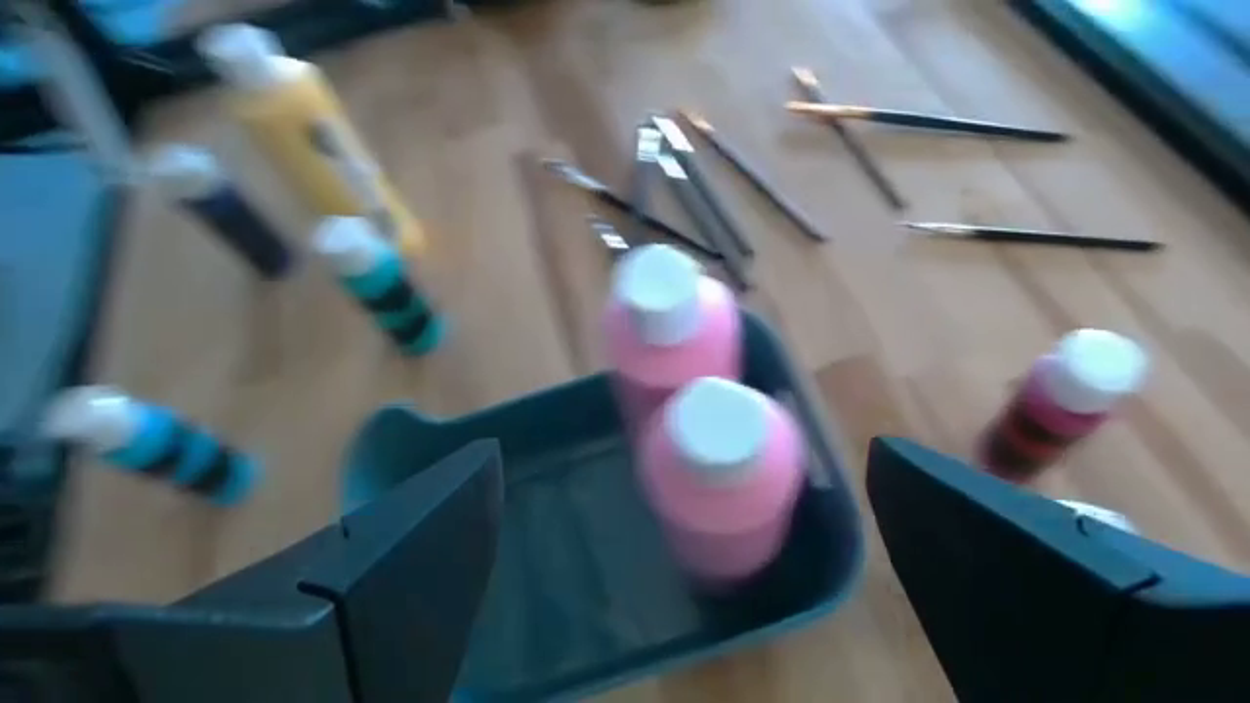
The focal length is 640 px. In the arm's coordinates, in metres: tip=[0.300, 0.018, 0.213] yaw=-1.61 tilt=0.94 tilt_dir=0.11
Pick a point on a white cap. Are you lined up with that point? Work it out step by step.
White cap: at (657, 276)
Going straight down, the gripper lands at: (756, 644)
Gap right in the image: about -0.015 m
Gap up in the image: about 0.084 m
Image right, in the arm's axes = (cos(yaw), sin(yaw)) = (cos(-1.61), sin(-1.61)) = (-0.039, -0.999)
Image up, in the arm's axes = (-sin(yaw), cos(yaw)) = (0.999, -0.039)
Move = gap right * image right + gap up * image up = -0.015 * (-0.039, -0.999) + 0.084 * (0.999, -0.039) = (0.085, 0.012) m
New position = tip + move = (0.300, 0.018) + (0.085, 0.012) = (0.385, 0.030) m
Length of the move = sqrt(0.085^2 + 0.012^2) = 0.086 m
Lined up (within 0.02 m)? 0.086 >= 0.02, so no
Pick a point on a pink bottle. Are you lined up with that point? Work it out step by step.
Pink bottle: at (674, 323)
Going straight down, the gripper lands at: (756, 644)
Gap right in the image: about -0.012 m
Gap up in the image: about 0.072 m
Image right, in the arm's axes = (cos(yaw), sin(yaw)) = (cos(-1.61), sin(-1.61)) = (-0.039, -0.999)
Image up, in the arm's axes = (-sin(yaw), cos(yaw)) = (0.999, -0.039)
Move = gap right * image right + gap up * image up = -0.012 * (-0.039, -0.999) + 0.072 * (0.999, -0.039) = (0.072, 0.009) m
New position = tip + move = (0.300, 0.018) + (0.072, 0.009) = (0.372, 0.027) m
Length of the move = sqrt(0.072^2 + 0.009^2) = 0.073 m
Lined up (within 0.02 m)? 0.073 >= 0.02, so no
